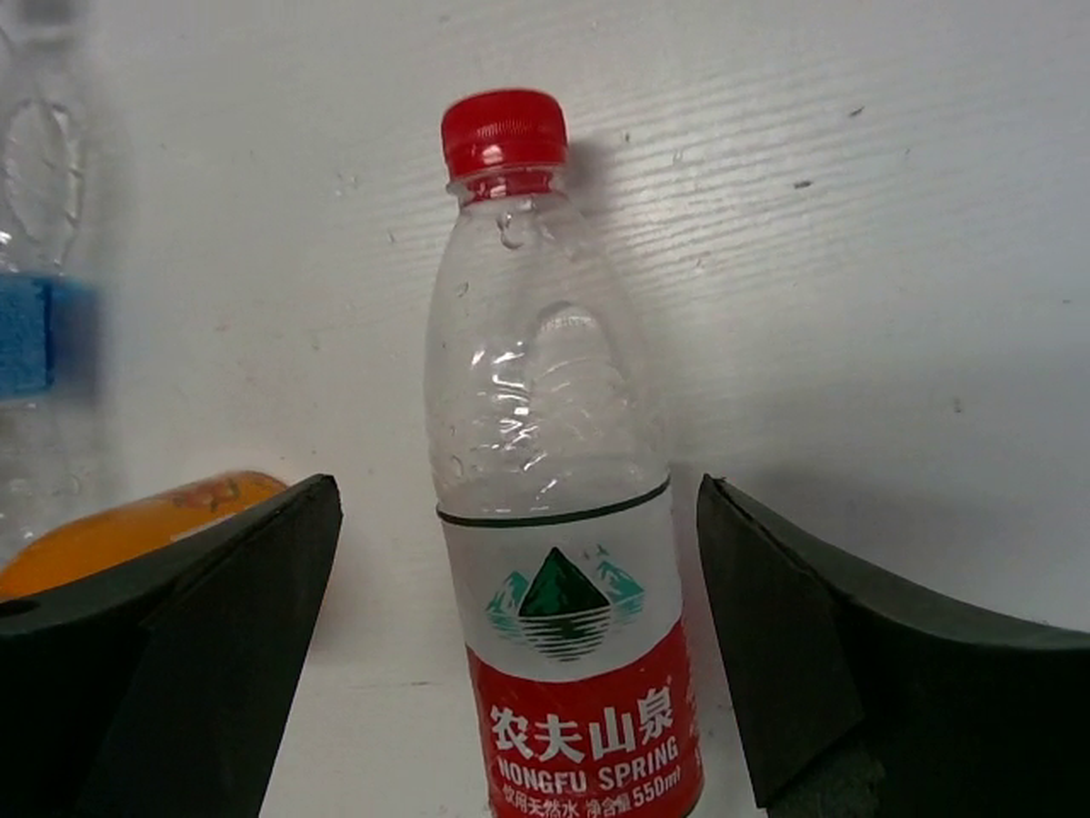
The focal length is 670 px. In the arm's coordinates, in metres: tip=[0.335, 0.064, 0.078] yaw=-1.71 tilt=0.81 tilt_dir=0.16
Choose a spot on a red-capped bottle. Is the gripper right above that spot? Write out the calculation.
Red-capped bottle: at (542, 495)
Going straight down, the gripper lands at: (528, 486)
Offset right in the picture ≈ 0.003 m
Offset up in the picture ≈ -0.002 m
Picture right, in the arm's axes = (cos(yaw), sin(yaw)) = (cos(-1.71), sin(-1.71)) = (-0.139, -0.990)
Picture up, in the arm's axes = (-sin(yaw), cos(yaw)) = (0.990, -0.139)
Move = offset right × picture right + offset up × picture up = 0.003 × (-0.139, -0.990) + (-0.002) × (0.990, -0.139) = (-0.002, -0.003) m
New position = tip + move = (0.335, 0.064) + (-0.002, -0.003) = (0.333, 0.061) m
Distance to move = √((-0.002)² + (-0.003)²) = 0.004 m
Lined up (within 0.02 m)? 0.004 < 0.02, so yes
